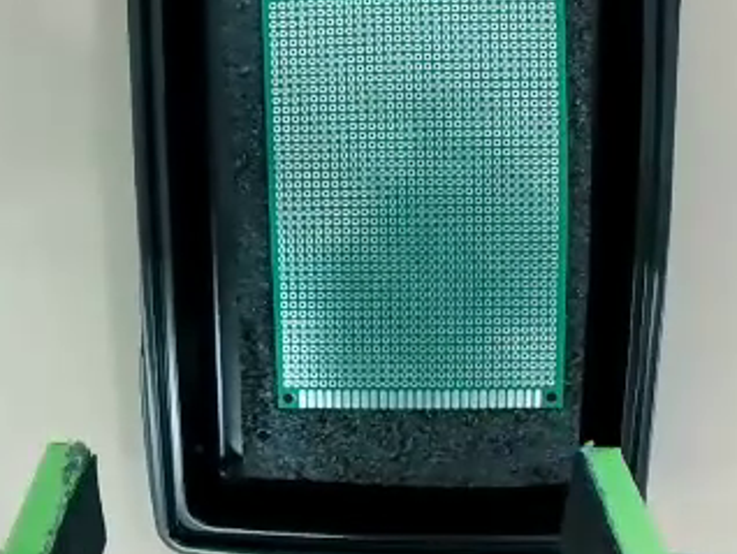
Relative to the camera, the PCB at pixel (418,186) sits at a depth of 21.8 cm.
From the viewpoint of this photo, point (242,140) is 22.4 cm away.
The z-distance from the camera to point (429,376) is 23.0 cm.
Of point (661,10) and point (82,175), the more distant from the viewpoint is point (82,175).
